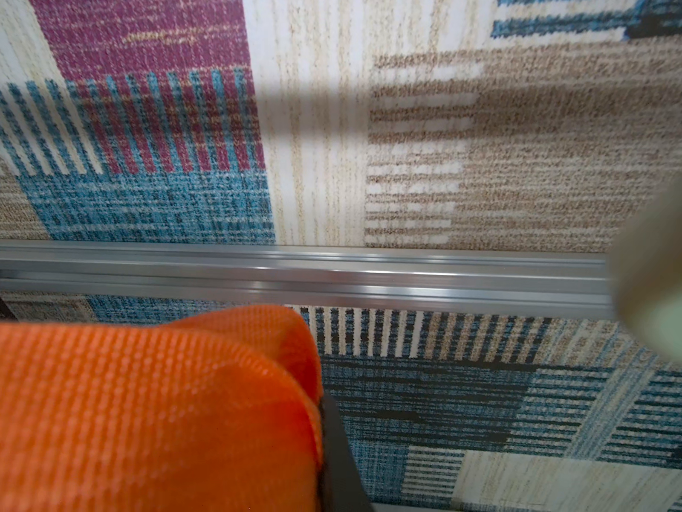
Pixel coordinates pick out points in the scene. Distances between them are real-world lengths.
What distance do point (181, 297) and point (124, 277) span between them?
4.7 centimetres

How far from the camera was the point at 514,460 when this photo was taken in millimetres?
391

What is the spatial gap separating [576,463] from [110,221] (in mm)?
579

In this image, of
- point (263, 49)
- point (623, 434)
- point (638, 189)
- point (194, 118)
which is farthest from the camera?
point (623, 434)

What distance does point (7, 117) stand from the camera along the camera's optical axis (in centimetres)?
19.0

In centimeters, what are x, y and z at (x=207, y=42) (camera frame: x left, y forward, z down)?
(8.4, 17.0, -12.4)

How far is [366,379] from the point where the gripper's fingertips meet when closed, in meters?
0.26

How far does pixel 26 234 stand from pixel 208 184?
0.20 metres

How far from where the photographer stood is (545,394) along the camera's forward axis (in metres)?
0.34

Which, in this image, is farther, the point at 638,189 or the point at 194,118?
the point at 638,189

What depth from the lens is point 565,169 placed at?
0.22 meters

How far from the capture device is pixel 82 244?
216 millimetres

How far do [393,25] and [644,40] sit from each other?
0.14 metres

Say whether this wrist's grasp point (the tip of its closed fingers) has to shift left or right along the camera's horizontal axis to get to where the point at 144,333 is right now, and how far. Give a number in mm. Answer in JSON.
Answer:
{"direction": "left", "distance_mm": 28}

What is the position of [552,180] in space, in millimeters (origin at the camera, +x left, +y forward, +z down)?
(-149, 220, -51)

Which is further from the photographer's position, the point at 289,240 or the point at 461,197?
the point at 289,240

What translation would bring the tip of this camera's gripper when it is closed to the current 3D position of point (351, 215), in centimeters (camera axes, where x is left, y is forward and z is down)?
(-1.6, 13.9, -8.0)

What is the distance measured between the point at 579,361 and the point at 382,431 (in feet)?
0.74

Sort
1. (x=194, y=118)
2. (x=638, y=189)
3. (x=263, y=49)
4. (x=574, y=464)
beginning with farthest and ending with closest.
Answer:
(x=574, y=464)
(x=638, y=189)
(x=194, y=118)
(x=263, y=49)

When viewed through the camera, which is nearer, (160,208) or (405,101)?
(405,101)

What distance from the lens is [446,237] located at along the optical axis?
244mm

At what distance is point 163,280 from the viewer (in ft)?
0.73

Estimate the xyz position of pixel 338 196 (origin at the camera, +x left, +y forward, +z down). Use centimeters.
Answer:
(0.3, 22.5, -4.4)

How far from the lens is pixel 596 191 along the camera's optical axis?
8.85 inches

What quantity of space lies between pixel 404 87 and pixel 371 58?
0.03 meters

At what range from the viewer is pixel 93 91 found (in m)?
0.18

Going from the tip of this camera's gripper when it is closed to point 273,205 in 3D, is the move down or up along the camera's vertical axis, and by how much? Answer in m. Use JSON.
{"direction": "up", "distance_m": 0.088}
